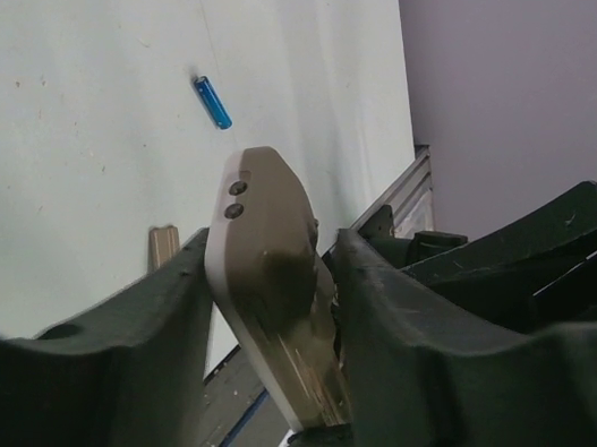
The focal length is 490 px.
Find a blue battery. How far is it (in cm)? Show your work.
Location: (202, 84)
Opposite edges: (198, 77), (226, 128)
Span in pixels = √((226 - 198)² + (128 - 77)²) = 58 px
True span ≈ 4.4 cm
Distance = focal length · true span / span in pixels = 490 · 4.4 / 58 = 37.2 cm
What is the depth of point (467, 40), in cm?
72.2
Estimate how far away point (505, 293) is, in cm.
18.8
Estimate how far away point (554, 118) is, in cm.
69.9
